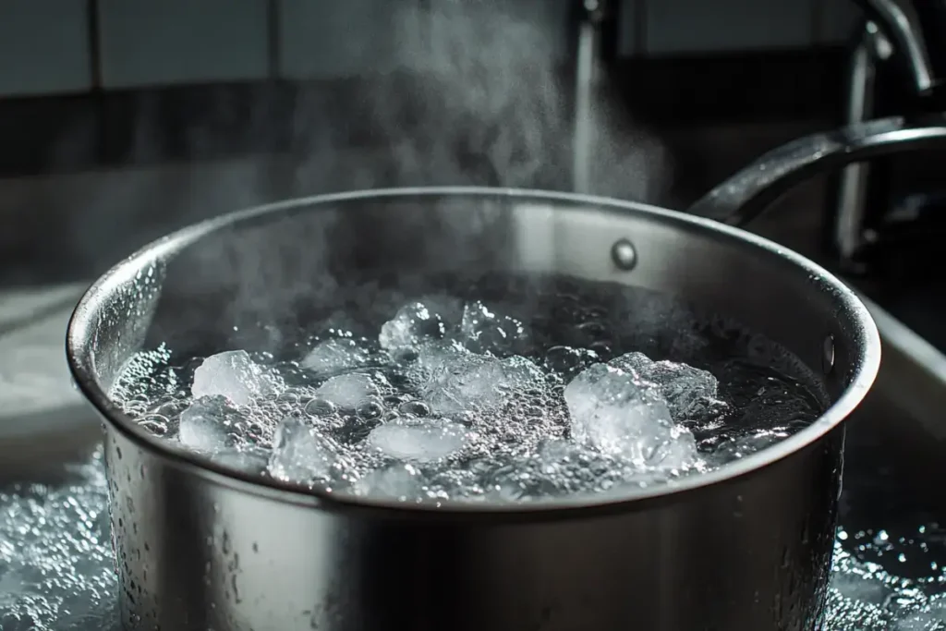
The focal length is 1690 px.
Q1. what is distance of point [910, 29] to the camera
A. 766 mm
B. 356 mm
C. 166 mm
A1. A

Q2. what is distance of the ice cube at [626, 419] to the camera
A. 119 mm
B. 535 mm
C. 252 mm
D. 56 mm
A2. B

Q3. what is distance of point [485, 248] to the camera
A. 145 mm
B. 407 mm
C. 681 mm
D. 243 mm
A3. C

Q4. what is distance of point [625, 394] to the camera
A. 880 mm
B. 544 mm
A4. B

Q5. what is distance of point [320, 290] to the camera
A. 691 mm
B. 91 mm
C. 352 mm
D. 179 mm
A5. A

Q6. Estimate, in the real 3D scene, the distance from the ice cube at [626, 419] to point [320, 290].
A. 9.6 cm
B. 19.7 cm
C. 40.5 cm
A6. B

